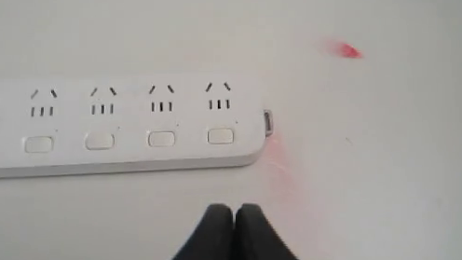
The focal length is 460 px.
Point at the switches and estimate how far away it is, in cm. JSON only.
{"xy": [99, 141], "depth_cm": 32.4}
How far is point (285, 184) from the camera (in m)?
0.332
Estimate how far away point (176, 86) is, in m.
0.344
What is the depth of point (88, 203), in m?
0.320
